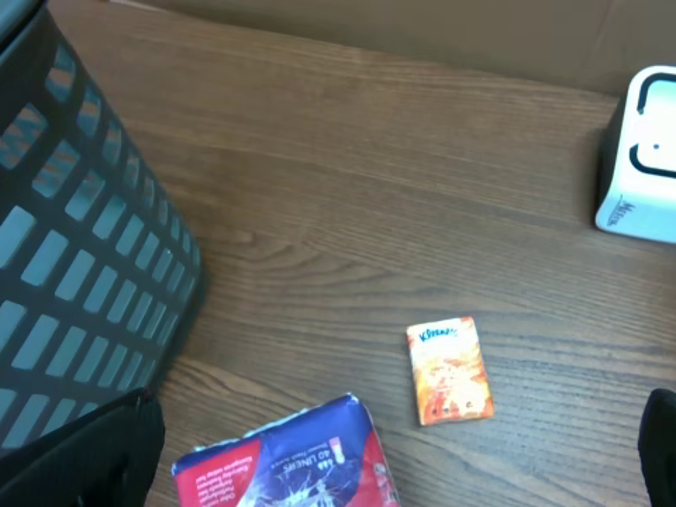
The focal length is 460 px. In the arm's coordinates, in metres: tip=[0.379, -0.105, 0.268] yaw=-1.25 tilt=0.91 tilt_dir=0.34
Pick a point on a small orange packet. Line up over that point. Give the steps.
Small orange packet: at (445, 357)
Spot straight below the gripper: (398, 458)
Offset right in the image ≈ 0.035 m
Offset up in the image ≈ 0.068 m
Image right, in the arm's axes = (cos(yaw), sin(yaw)) = (cos(-1.25), sin(-1.25)) = (0.315, -0.949)
Image up, in the arm's axes = (-sin(yaw), cos(yaw)) = (0.949, 0.315)
Move = offset right × image right + offset up × image up = 0.035 × (0.315, -0.949) + 0.068 × (0.949, 0.315) = (0.076, -0.012) m
New position = tip + move = (0.379, -0.105) + (0.076, -0.012) = (0.455, -0.117) m
Length of the move = √(0.076² + (-0.012)²) = 0.077 m
Already lined up (within 0.02 m)? 0.077 ≥ 0.02, so no
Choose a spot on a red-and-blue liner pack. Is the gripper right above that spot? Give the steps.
Red-and-blue liner pack: at (304, 462)
Spot straight below the gripper: (398, 458)
Offset right in the image ≈ -0.059 m
Offset up in the image ≈ -0.004 m
Image right, in the arm's axes = (cos(yaw), sin(yaw)) = (cos(-1.25), sin(-1.25)) = (0.315, -0.949)
Image up, in the arm's axes = (-sin(yaw), cos(yaw)) = (0.949, 0.315)
Move = offset right × image right + offset up × image up = -0.059 × (0.315, -0.949) + (-0.004) × (0.949, 0.315) = (-0.022, 0.055) m
New position = tip + move = (0.379, -0.105) + (-0.022, 0.055) = (0.357, -0.050) m
Length of the move = √((-0.022)² + 0.055²) = 0.059 m
Lined up (within 0.02 m)? 0.059 ≥ 0.02, so no
